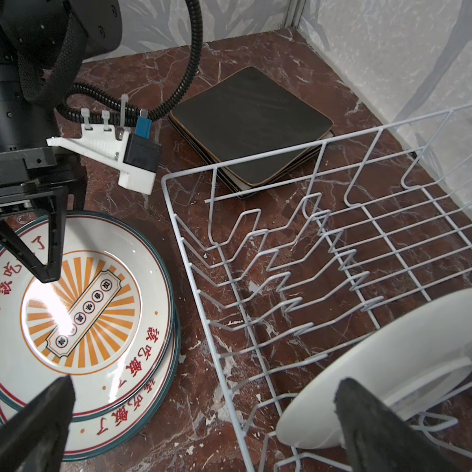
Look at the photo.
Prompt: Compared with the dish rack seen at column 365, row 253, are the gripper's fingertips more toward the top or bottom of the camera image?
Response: bottom

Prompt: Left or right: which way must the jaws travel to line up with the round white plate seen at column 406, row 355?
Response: right

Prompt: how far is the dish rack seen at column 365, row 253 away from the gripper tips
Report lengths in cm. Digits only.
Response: 37

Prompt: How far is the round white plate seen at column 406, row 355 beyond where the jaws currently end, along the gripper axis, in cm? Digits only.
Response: 5

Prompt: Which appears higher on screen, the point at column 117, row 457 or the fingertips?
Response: the fingertips

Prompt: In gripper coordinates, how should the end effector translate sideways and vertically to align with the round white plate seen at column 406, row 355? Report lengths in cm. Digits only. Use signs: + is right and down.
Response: 13, 4

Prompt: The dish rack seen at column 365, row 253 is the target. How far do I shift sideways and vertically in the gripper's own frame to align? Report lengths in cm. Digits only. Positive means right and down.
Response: 24, 10

